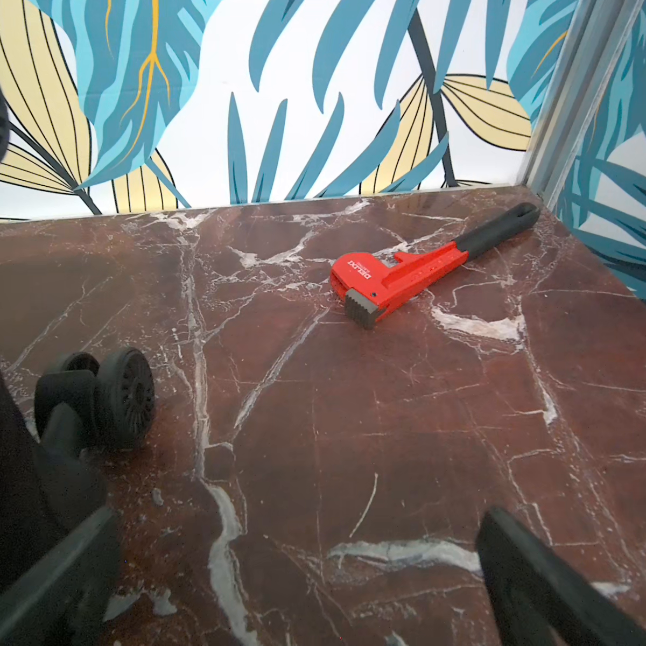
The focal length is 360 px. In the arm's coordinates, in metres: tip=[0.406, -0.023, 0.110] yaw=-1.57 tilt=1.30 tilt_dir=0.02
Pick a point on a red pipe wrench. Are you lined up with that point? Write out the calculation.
Red pipe wrench: at (375, 288)
Going straight down, the gripper lands at: (308, 617)
Gap right in the image ≈ 0.053 m
Gap up in the image ≈ 0.180 m
Image right, in the arm's axes = (cos(yaw), sin(yaw)) = (cos(-1.57), sin(-1.57)) = (0.001, -1.000)
Image up, in the arm's axes = (-sin(yaw), cos(yaw)) = (1.000, 0.001)
Move = gap right × image right + gap up × image up = 0.053 × (0.001, -1.000) + 0.180 × (1.000, 0.001) = (0.180, -0.053) m
New position = tip + move = (0.406, -0.023) + (0.180, -0.053) = (0.586, -0.076) m
Length of the move = √(0.180² + (-0.053)²) = 0.188 m
Lined up (within 0.02 m)? 0.188 ≥ 0.02, so no
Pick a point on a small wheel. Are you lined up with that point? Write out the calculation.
Small wheel: at (81, 359)
Going straight down, the gripper lands at: (308, 617)
Gap right in the image ≈ -0.131 m
Gap up in the image ≈ 0.105 m
Image right, in the arm's axes = (cos(yaw), sin(yaw)) = (cos(-1.57), sin(-1.57)) = (0.001, -1.000)
Image up, in the arm's axes = (-sin(yaw), cos(yaw)) = (1.000, 0.001)
Move = gap right × image right + gap up × image up = -0.131 × (0.001, -1.000) + 0.105 × (1.000, 0.001) = (0.105, 0.131) m
New position = tip + move = (0.406, -0.023) + (0.105, 0.131) = (0.511, 0.108) m
Length of the move = √(0.105² + 0.131²) = 0.168 m
Lined up (within 0.02 m)? 0.168 ≥ 0.02, so no
